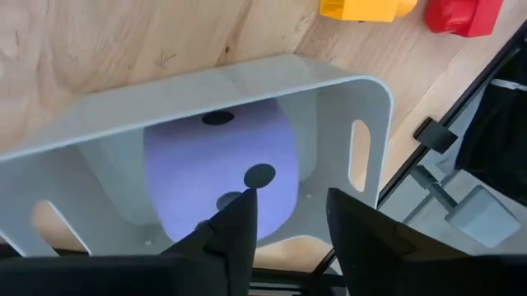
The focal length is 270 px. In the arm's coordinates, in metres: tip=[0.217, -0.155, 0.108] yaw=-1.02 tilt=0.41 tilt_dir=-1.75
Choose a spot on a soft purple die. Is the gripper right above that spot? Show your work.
Soft purple die: at (218, 152)
Spot straight below the gripper: (266, 153)
Offset right in the image ~ -0.024 m
Offset up in the image ~ 0.003 m
Image right, in the arm's axes = (cos(yaw), sin(yaw)) = (cos(-1.02), sin(-1.02)) = (0.523, -0.852)
Image up, in the arm's axes = (-sin(yaw), cos(yaw)) = (0.852, 0.523)
Move = offset right * image right + offset up * image up = -0.024 * (0.523, -0.852) + 0.003 * (0.852, 0.523) = (-0.010, 0.022) m
Target = tip + move = (0.217, -0.155) + (-0.010, 0.022) = (0.207, -0.133) m
Length of the move = sqrt((-0.010)**2 + 0.022**2) = 0.024 m
Lined up (within 0.02 m)? 0.024 >= 0.02, so no
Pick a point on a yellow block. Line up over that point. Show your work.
Yellow block: at (377, 13)
Spot straight below the gripper: (266, 153)
Offset right in the image ~ 0.088 m
Offset up in the image ~ 0.054 m
Image right, in the arm's axes = (cos(yaw), sin(yaw)) = (cos(-1.02), sin(-1.02)) = (0.523, -0.852)
Image up, in the arm's axes = (-sin(yaw), cos(yaw)) = (0.852, 0.523)
Move = offset right * image right + offset up * image up = 0.088 * (0.523, -0.852) + 0.054 * (0.852, 0.523) = (0.092, -0.047) m
Target = tip + move = (0.217, -0.155) + (0.092, -0.047) = (0.309, -0.202) m
Length of the move = sqrt(0.092**2 + (-0.047)**2) = 0.103 m
Lined up already (within 0.02 m)? 0.103 >= 0.02, so no
